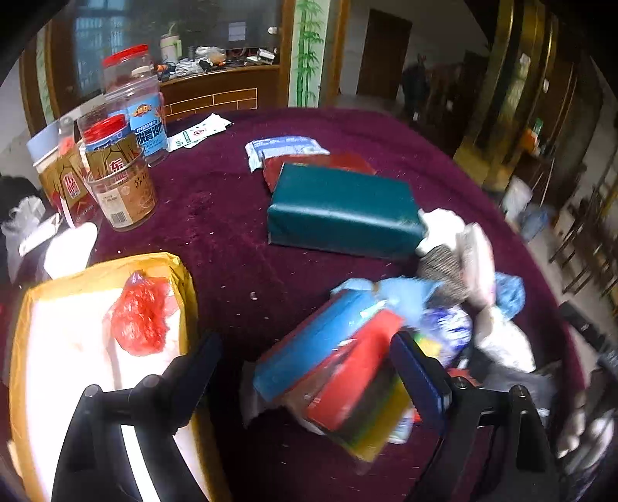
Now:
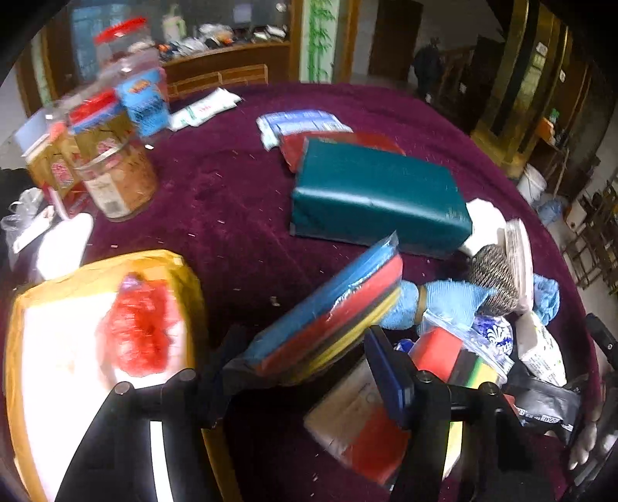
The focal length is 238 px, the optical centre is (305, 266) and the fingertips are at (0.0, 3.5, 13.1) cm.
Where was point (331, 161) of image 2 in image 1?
[302, 181]
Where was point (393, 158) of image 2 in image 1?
[358, 177]
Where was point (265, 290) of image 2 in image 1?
[245, 288]
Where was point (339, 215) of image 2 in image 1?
[306, 226]
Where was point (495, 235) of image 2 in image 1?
[454, 239]
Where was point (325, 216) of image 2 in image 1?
[294, 228]
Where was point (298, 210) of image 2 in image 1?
[272, 223]
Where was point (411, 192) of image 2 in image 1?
[368, 204]
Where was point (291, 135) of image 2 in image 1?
[272, 158]
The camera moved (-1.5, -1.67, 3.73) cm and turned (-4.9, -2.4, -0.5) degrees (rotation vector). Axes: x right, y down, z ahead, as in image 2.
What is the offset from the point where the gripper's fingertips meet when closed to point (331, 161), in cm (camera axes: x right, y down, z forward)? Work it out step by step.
Match in image 1: (302, 181)
Lens distortion: too large to triangulate
Depth by eye ~ 17.4 cm
Right of the camera ~ 2.1 cm
Down from the camera ~ -8.3 cm
From the fingertips = (right, down, depth) - fingertips = (2.1, -8.3, 17.4) - (0.0, 3.5, 13.1) = (2.1, -11.8, 4.3) cm
If I closed now, would that point be between the fingertips? no
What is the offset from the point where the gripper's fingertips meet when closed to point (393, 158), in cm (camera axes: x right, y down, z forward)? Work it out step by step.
Match in image 1: (358, 177)
Lens distortion: too large to triangulate
Depth by eye ~ 18.7 cm
Right of the camera ~ 7.9 cm
Down from the camera ~ -9.7 cm
From the fingertips = (right, down, depth) - fingertips = (7.9, -9.7, 18.7) - (0.0, 3.5, 13.1) = (7.9, -13.2, 5.6) cm
If I closed now, would that point be between the fingertips? no
